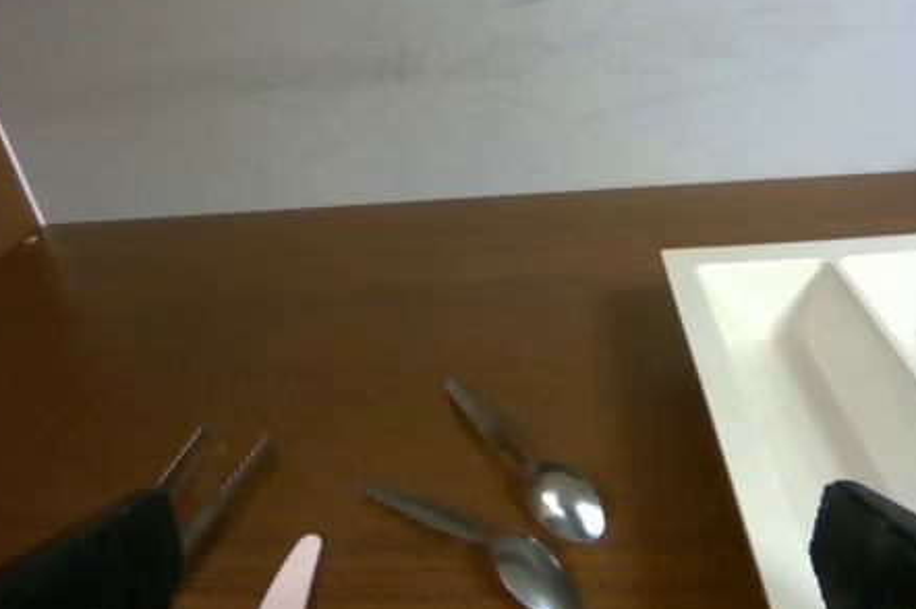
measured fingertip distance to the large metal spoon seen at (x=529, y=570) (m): 0.195
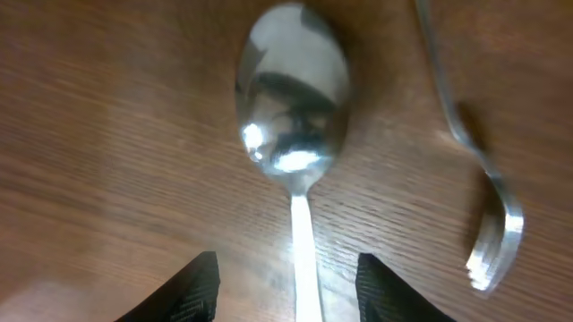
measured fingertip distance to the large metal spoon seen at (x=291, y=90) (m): 0.061
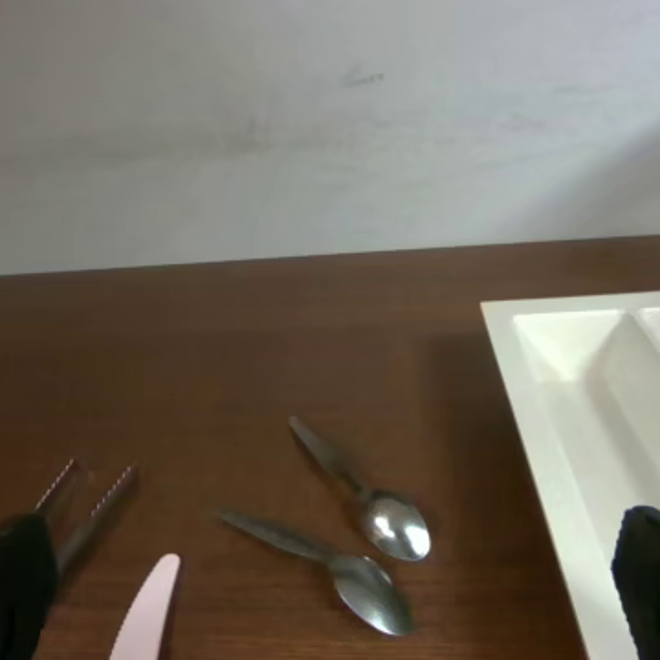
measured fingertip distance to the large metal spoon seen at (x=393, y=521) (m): 0.212
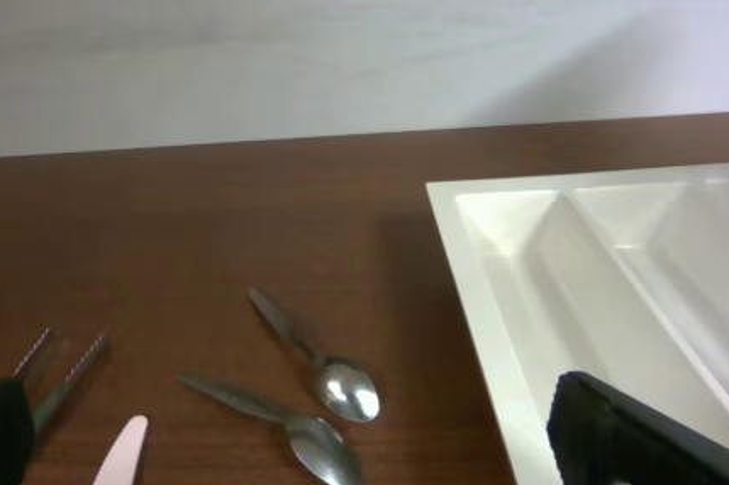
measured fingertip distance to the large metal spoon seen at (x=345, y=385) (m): 0.212
